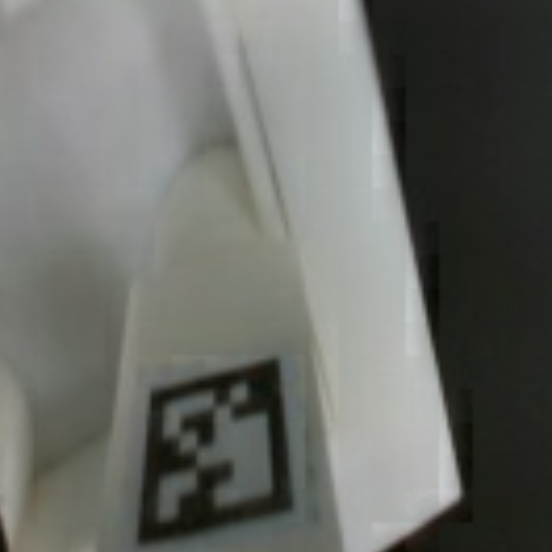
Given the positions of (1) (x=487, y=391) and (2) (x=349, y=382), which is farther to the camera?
(1) (x=487, y=391)

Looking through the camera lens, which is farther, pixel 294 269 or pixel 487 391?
pixel 487 391

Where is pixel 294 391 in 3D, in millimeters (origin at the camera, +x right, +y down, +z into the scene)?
(3, 9, 98)

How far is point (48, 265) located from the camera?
153 mm

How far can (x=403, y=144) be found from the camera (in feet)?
0.51

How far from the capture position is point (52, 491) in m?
0.16

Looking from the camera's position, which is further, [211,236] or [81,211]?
[81,211]

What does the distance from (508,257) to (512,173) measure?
0.01 metres

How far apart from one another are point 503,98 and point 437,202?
20 mm

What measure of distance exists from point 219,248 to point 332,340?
26mm

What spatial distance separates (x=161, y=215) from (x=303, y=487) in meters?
0.07

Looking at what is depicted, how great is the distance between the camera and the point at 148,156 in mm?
148

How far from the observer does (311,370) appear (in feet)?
0.33

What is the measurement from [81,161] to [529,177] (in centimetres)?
10.4

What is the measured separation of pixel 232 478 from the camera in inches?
3.52

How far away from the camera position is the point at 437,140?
15.4 centimetres

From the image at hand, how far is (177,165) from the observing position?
5.87 inches

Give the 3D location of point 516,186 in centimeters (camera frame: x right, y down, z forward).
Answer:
(5.7, -1.2, 15.9)

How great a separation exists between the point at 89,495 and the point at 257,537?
0.08m

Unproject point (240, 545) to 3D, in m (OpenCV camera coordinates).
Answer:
(-0.004, 0.019, 0.083)

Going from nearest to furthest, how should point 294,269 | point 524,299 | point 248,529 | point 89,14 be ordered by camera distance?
point 248,529 → point 294,269 → point 89,14 → point 524,299

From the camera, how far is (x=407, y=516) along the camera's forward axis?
143 millimetres

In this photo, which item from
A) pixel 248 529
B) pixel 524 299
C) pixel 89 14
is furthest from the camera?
pixel 524 299
